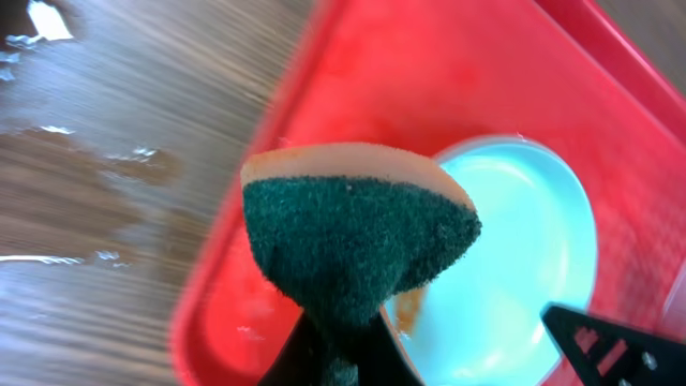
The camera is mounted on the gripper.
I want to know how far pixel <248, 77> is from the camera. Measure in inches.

It's about 6.6 in away.

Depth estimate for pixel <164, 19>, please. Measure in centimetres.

Approximately 15.3 cm.

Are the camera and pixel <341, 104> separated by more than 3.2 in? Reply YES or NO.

YES.

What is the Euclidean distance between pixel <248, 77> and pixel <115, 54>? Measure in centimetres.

Straight line: 5.6 cm.

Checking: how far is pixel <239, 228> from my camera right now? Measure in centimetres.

The camera is 17.7 cm from pixel <239, 228>.

